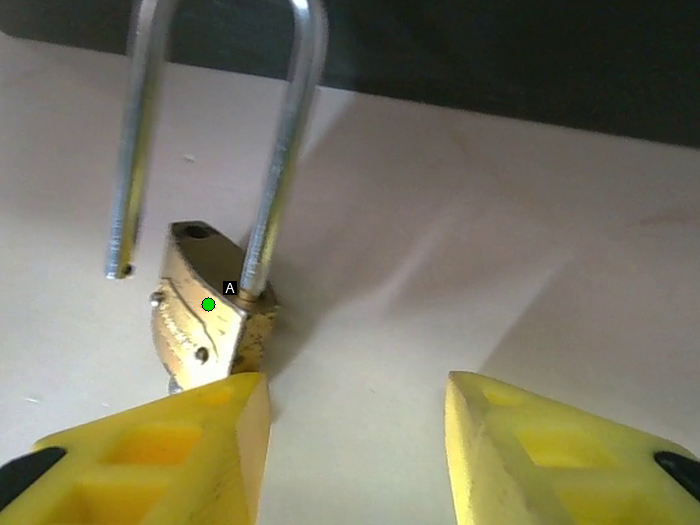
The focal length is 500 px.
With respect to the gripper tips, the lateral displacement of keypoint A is 27 mm left.
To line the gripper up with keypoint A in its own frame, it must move 19 mm up.
